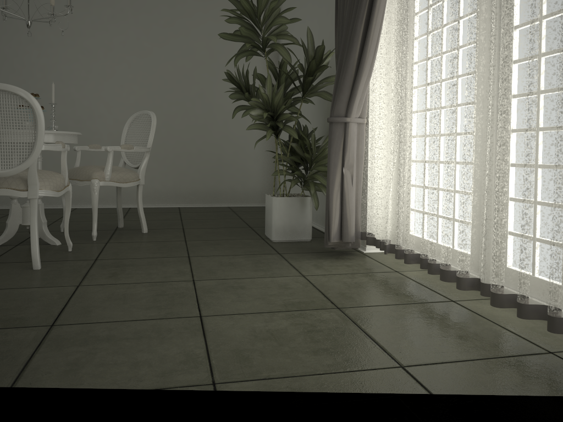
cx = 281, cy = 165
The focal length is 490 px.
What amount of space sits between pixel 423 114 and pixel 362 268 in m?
1.00

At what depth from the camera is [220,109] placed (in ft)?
20.4

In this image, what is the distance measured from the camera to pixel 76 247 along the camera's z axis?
137 inches

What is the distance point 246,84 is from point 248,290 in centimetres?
190

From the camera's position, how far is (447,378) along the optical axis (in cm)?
153

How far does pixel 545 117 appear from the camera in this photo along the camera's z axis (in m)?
1.77

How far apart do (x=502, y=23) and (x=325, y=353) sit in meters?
1.45

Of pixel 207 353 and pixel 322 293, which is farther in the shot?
pixel 322 293

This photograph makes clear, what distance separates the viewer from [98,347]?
5.64 feet

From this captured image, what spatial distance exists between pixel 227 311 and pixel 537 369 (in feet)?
3.96

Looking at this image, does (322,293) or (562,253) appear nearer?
(562,253)

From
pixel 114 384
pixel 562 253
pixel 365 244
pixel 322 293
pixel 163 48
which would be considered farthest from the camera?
pixel 163 48

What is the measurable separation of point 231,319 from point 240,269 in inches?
34.3

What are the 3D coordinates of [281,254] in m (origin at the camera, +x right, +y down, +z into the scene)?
(0.00, 0.62, 3.36)

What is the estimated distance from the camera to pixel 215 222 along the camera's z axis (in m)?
4.80

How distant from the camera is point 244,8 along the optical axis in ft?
11.8

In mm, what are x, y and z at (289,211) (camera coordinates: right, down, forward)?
(63, 368, 3828)

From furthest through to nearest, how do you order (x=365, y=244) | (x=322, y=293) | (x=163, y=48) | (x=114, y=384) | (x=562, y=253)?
(x=163, y=48), (x=365, y=244), (x=322, y=293), (x=562, y=253), (x=114, y=384)

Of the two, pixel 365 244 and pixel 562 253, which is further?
pixel 365 244

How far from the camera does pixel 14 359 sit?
162 cm

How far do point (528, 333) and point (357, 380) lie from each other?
0.85 meters

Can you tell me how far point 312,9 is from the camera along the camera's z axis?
16.0 feet

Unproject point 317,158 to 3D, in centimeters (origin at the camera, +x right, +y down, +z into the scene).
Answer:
(28, -5, 376)
